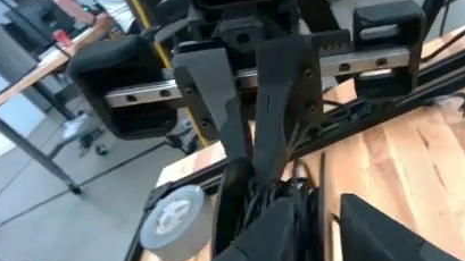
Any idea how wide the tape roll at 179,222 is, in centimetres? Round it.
13 centimetres
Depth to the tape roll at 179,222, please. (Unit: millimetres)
641 millimetres
